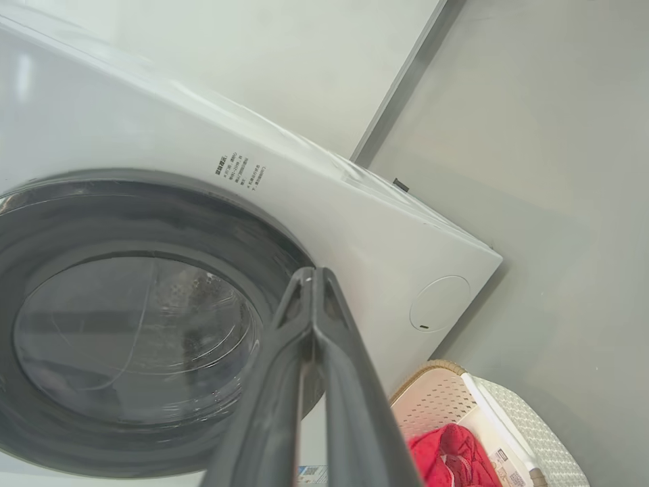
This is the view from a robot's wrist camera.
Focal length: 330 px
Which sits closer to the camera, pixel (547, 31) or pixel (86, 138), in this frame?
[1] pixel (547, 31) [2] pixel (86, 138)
2
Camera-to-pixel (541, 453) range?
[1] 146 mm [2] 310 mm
2
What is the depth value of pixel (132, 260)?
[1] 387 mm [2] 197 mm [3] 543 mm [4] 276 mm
1
